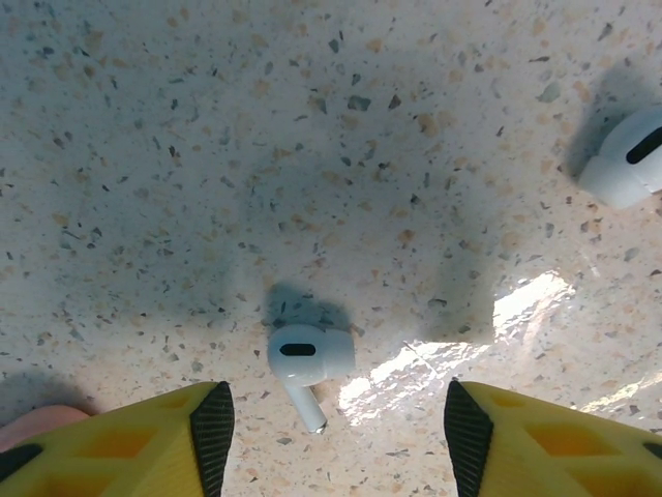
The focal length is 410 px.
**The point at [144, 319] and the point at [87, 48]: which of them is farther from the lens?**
From the camera's viewpoint, the farther of the point at [144, 319] and the point at [87, 48] is the point at [144, 319].

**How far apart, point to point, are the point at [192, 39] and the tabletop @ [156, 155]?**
As the crow flies, the point at [192, 39] to the tabletop @ [156, 155] is 1.1 inches.

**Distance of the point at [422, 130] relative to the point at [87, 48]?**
Measured point to point, the point at [87, 48] and the point at [422, 130] are 3.0 inches apart.

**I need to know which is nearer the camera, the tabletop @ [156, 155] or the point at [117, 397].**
Looking at the tabletop @ [156, 155] and the point at [117, 397], what sits nearer the lens is the tabletop @ [156, 155].

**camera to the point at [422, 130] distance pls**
Seen from the camera, the point at [422, 130] lies at a depth of 3.5 inches.

